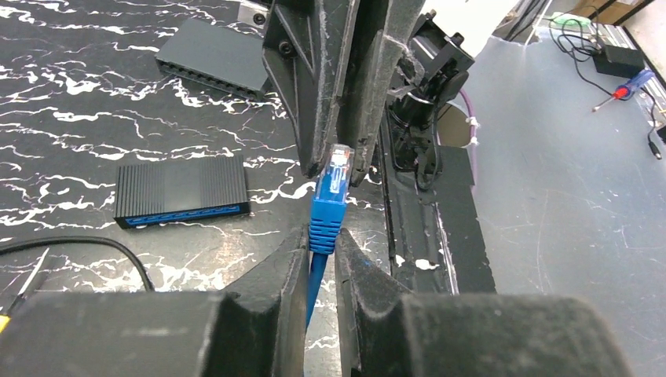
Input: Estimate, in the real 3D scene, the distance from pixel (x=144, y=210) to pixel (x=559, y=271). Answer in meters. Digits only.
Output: 0.500
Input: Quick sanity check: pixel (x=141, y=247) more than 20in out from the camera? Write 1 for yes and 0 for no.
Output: 0
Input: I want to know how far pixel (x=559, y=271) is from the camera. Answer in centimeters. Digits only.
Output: 42.6
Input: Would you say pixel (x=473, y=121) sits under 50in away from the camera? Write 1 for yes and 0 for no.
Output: 1
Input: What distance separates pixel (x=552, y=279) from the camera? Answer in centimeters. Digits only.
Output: 41.8
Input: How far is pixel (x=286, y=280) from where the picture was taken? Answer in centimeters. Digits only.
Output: 8.6
